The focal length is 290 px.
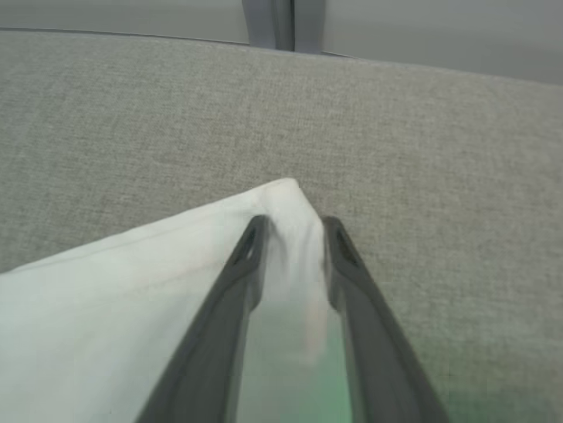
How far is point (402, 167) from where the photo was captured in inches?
4.75

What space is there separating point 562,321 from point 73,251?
185 mm

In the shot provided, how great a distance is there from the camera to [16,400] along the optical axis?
0.093m

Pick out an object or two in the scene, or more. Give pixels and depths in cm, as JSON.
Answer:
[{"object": "white sleeve", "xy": [99, 305], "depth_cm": 10.2}]

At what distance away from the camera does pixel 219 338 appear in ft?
0.217

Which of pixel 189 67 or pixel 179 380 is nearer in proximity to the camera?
pixel 179 380

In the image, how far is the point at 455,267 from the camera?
0.344ft

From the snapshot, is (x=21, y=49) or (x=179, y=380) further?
(x=21, y=49)

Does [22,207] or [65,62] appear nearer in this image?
[22,207]

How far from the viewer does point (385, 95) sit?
138mm

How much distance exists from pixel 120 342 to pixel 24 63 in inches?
6.05

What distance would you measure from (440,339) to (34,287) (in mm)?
145

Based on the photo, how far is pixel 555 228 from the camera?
4.28 inches

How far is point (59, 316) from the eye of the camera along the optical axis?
102mm

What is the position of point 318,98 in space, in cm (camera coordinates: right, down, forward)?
(1.8, -5.4, 13.7)

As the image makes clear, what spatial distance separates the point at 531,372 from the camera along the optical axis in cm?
9.3

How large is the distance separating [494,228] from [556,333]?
0.044 meters

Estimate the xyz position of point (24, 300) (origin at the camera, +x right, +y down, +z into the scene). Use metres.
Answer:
(-0.091, 0.032, 0.103)
